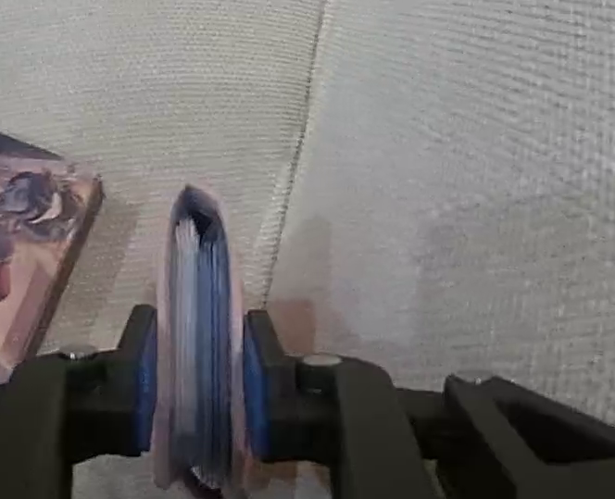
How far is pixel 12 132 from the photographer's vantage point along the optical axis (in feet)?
0.810

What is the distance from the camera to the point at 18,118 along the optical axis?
0.816 feet

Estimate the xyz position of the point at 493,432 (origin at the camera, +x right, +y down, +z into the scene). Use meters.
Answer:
(0.023, 0.022, 0.080)

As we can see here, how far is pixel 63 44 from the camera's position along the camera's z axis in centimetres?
25.8

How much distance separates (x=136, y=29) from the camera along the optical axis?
26.5 cm

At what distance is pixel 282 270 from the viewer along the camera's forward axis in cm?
24.5

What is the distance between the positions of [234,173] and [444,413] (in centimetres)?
18.2

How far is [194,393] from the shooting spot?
4.86 inches

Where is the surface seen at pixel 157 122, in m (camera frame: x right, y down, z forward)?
(-0.057, -0.048, 0.257)

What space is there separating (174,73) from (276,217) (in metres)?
0.070

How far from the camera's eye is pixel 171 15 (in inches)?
10.57

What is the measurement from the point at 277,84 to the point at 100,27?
7.7 cm

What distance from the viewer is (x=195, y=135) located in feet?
0.848

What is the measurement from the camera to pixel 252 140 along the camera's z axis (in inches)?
10.35

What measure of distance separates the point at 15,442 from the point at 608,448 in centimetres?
6.9

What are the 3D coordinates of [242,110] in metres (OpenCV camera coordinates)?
(-0.025, -0.054, 0.265)
